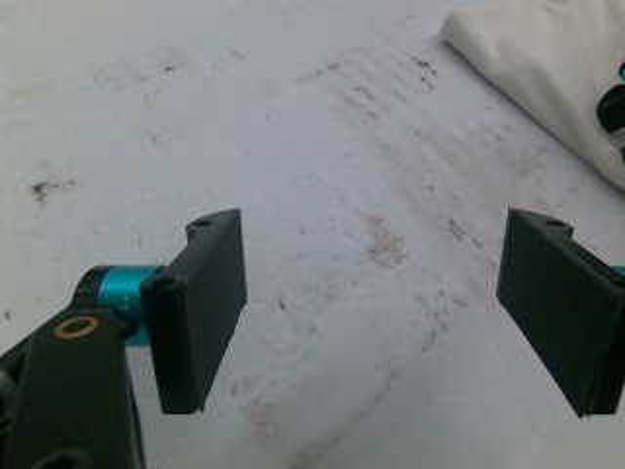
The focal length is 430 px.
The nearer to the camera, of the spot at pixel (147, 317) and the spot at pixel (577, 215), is the spot at pixel (147, 317).
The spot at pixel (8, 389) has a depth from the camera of 0.066 metres.
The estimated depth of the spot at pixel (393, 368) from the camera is 0.128 metres.
